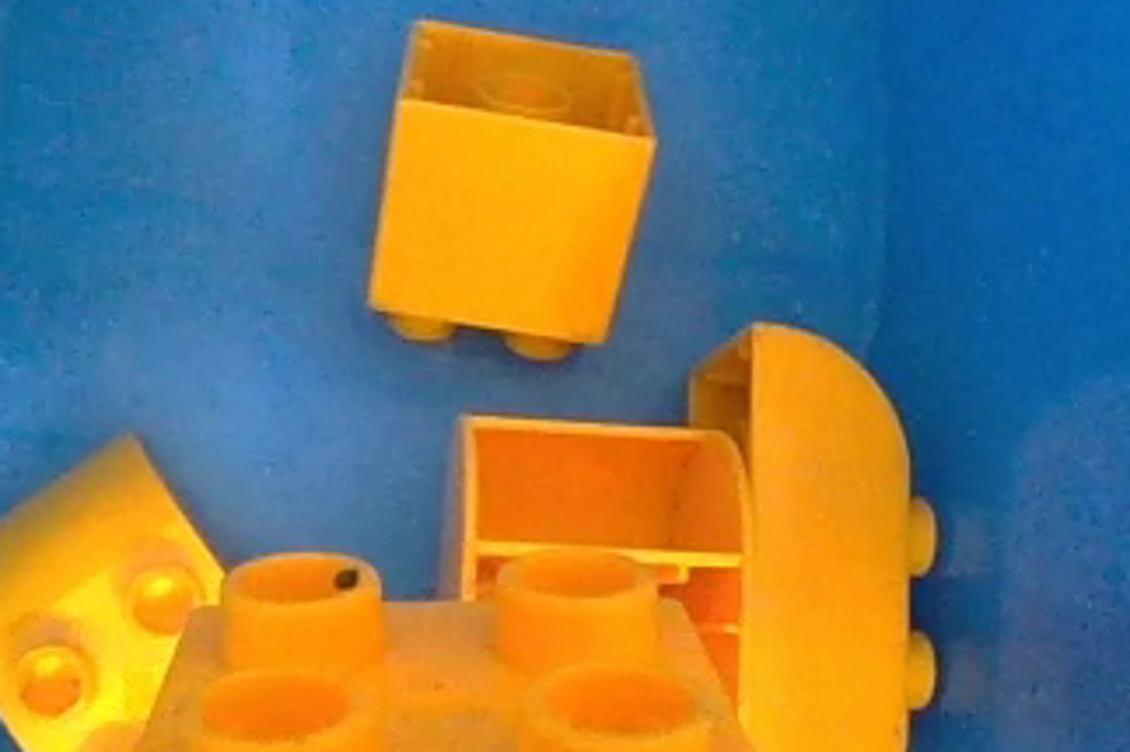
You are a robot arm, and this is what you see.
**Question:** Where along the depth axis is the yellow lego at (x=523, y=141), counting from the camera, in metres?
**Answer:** 0.164 m

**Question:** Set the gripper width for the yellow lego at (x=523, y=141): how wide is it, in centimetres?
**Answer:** 3.1 cm

